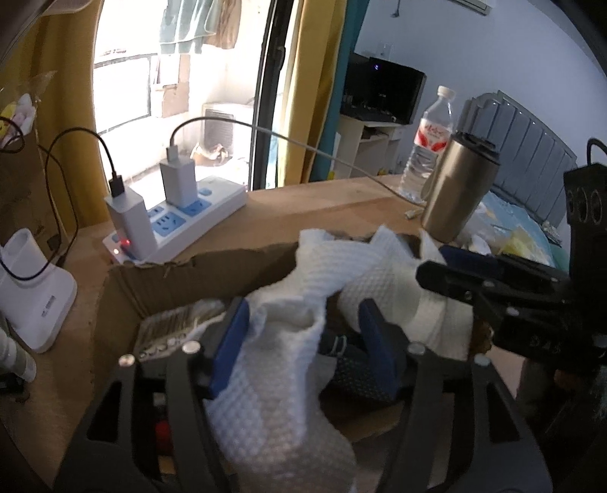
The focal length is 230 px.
Where in the image can you see the white quilted cloth? If it isn't there, say skip.
x=280, y=364
What's the distance between point x=258, y=344 and the torn brown cardboard box at pixel x=197, y=280, in millimetres? Digits only. If it isn't there, say skip.
75
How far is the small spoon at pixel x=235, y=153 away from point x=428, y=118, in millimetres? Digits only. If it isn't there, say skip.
skip
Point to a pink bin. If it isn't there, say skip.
skip
